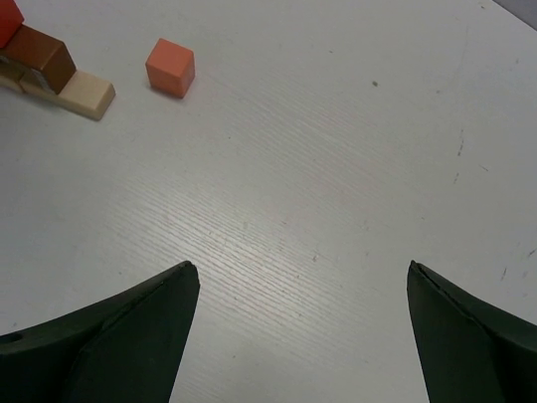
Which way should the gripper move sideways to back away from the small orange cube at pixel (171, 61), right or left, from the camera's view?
right
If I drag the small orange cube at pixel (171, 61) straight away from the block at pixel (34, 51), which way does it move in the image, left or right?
right
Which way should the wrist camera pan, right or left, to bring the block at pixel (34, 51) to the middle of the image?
left
